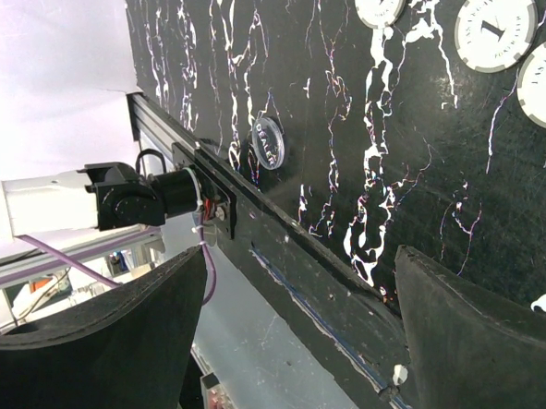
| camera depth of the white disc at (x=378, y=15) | 24.0 centimeters |
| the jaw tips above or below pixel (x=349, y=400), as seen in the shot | above |
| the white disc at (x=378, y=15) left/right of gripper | right |
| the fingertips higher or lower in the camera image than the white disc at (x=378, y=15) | lower |
